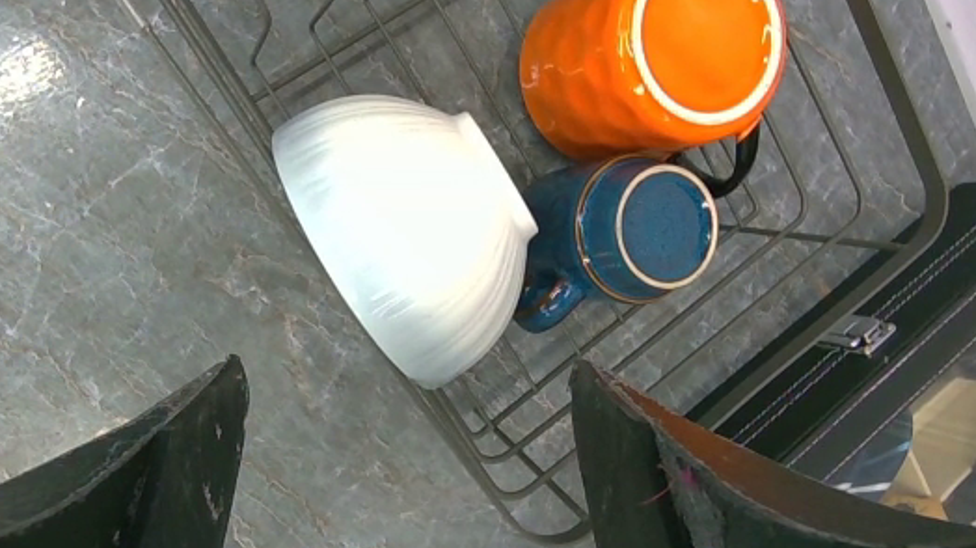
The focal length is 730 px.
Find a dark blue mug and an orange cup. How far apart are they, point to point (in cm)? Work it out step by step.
Dark blue mug: at (626, 222), depth ≈ 28.7 cm
Orange cup: at (658, 54), depth ≈ 28.1 cm
Gap across the image ≈ 6.6 cm
Depth gap = 28.7 − 28.1 = 0.6 cm
Straight-line distance = √(gap across the image² + depth gap²) = √(6.6² + 0.6²) = 6.6 cm
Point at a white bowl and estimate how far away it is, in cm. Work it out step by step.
Location: (410, 211)
Edges: (343, 99), (491, 345)
Size in the image = √((491 − 343)² + (345 − 99)²) = 287 px
Real size ≈ 10.2 cm
Depth = focal length × real size / size in the image = 730 × 10.2 / 287 = 25.9 cm
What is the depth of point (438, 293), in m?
0.240
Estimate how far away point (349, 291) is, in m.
0.234
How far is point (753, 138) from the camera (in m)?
0.315
